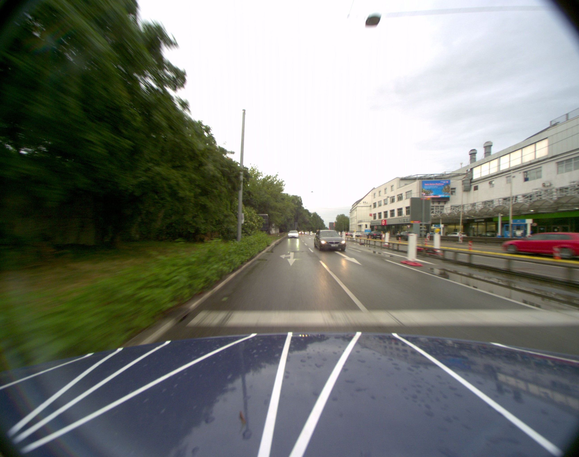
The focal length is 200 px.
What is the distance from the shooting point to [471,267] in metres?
8.18

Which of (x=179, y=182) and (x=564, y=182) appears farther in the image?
(x=564, y=182)

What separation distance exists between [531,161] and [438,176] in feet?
63.6

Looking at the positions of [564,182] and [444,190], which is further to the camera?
[444,190]

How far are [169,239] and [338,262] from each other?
1163 centimetres

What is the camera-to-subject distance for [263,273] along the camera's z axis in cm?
768

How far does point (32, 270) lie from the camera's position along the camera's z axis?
5778 mm

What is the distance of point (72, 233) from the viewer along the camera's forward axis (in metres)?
9.63

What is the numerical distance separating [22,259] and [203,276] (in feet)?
17.9

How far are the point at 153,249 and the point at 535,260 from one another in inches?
800

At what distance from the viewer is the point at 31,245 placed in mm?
6228

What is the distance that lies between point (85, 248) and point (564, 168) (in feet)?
172

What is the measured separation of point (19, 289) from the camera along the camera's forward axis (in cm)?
467

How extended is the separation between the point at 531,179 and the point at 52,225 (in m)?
58.5

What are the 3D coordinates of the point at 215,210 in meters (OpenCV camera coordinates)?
(-3.65, -0.96, 9.85)

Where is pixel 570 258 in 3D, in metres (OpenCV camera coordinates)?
(14.27, 1.40, 10.37)

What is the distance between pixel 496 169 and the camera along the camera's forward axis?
3940cm

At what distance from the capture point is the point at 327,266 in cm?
909

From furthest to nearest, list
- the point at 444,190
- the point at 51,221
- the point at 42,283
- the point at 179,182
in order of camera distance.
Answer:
the point at 444,190
the point at 51,221
the point at 179,182
the point at 42,283

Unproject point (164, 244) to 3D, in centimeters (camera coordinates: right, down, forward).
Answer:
(-838, 92, 1344)

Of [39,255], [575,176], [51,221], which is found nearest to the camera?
[39,255]

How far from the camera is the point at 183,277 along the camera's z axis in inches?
165

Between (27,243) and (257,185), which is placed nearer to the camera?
(27,243)
